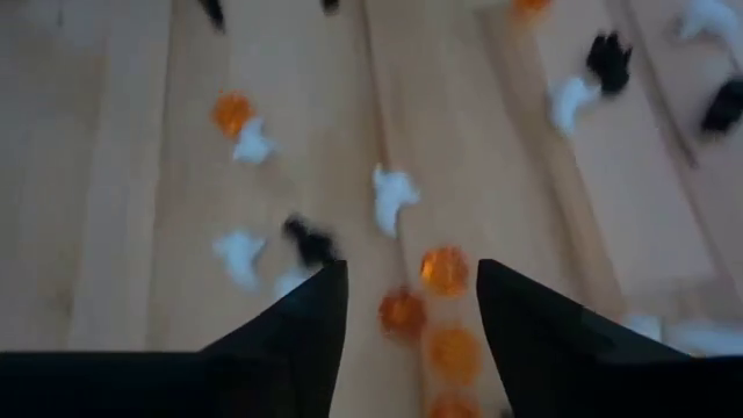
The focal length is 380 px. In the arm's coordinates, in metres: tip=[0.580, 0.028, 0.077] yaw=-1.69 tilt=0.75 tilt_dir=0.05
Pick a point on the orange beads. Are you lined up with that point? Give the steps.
Orange beads: pixel (444, 269)
Where the gripper would land if it went straight down: (420, 306)
Offset right in the picture ≈ 0.011 m
Offset up in the picture ≈ 0.015 m
Picture right, in the arm's axes = (cos(yaw), sin(yaw)) = (cos(-1.69), sin(-1.69)) = (-0.119, -0.993)
Picture up, in the arm's axes = (-sin(yaw), cos(yaw)) = (0.993, -0.119)
Move = offset right × picture right + offset up × picture up = 0.011 × (-0.119, -0.993) + 0.015 × (0.993, -0.119) = (0.014, -0.013) m
Target = tip + move = (0.580, 0.028) + (0.014, -0.013) = (0.594, 0.015) m
Length of the move = √(0.014² + (-0.013)²) = 0.019 m
Lined up (within 0.02 m)? 0.019 < 0.02, so yes
